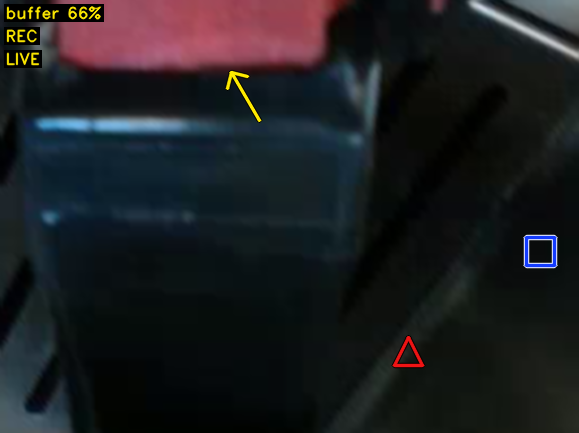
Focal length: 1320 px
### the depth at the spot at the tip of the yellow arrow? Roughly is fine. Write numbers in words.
four inches

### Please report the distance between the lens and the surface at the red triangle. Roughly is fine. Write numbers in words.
twelve inches

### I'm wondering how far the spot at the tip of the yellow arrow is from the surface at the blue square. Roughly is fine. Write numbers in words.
seven inches

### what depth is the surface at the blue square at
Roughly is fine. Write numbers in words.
ten inches

